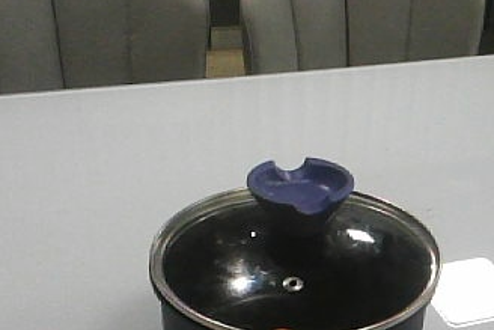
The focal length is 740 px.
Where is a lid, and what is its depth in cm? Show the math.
Position in the image: (383, 259)
Edge pixels: (153, 280), (437, 249)
Size in pixels = √((437 - 153)² + (280 - 249)²) = 286 px
Actual size ≈ 16.6 cm
Distance from the camera = focal length · actual size / size in pixels = 740 · 16.6 / 286 = 43.0 cm
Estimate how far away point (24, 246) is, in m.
0.600
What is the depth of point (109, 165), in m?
0.731
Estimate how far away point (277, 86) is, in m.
0.938
